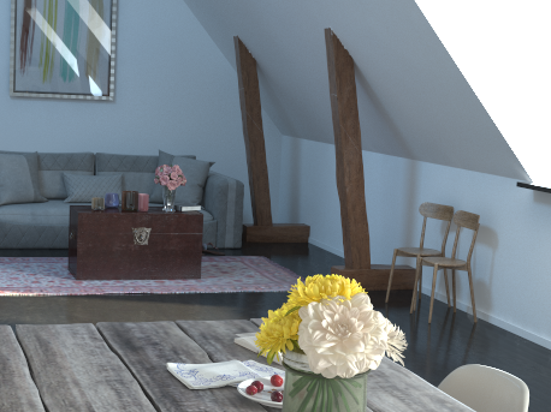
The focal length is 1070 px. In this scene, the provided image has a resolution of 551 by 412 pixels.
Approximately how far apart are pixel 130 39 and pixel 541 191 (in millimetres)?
5134

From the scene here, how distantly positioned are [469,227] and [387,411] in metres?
4.78

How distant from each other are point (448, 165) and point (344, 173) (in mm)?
731

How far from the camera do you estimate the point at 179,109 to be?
10378 mm

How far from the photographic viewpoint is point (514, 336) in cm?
654

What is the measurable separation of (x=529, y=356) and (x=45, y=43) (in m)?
5.71

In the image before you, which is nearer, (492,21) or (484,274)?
(492,21)

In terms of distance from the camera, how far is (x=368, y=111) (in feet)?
26.4

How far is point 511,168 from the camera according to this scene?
660cm

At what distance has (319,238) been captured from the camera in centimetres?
977

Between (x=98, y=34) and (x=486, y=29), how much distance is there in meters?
4.78

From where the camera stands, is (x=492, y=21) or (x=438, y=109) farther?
(x=438, y=109)

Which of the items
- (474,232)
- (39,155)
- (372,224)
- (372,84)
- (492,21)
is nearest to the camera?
(492,21)

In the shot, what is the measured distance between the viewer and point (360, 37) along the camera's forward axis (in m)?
7.15

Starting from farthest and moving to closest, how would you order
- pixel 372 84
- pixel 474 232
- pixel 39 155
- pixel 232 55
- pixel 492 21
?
pixel 232 55
pixel 39 155
pixel 372 84
pixel 474 232
pixel 492 21

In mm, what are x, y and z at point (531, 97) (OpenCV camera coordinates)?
(1521, -644, 6392)

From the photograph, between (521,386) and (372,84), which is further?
(372,84)

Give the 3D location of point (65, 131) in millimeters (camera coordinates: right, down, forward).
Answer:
(-1980, -703, 10049)

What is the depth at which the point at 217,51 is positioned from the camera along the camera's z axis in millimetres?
10431

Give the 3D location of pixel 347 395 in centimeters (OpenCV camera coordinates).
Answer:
(12, 32, 178)

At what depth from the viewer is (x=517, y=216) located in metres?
6.63

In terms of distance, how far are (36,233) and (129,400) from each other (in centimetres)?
675

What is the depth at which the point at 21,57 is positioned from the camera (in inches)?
386
